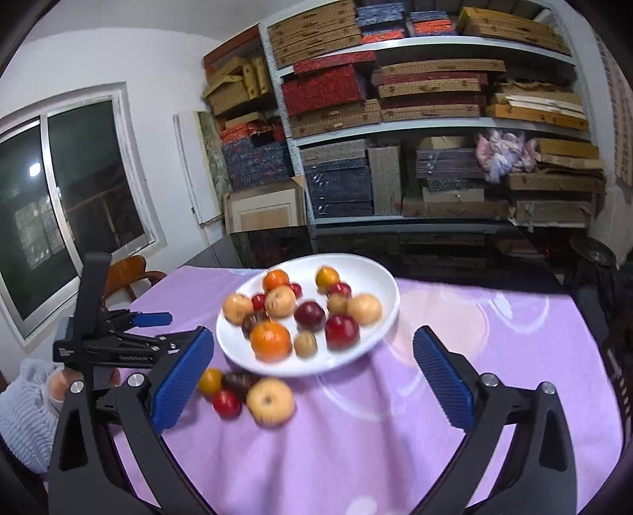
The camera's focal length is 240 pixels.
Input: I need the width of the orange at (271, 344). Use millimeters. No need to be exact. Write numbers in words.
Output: Forty-five millimetres.
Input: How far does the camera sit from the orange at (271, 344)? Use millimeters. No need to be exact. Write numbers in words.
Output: Two hundred fifty-three millimetres.
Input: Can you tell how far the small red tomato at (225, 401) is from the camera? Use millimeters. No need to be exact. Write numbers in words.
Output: Two hundred one millimetres.
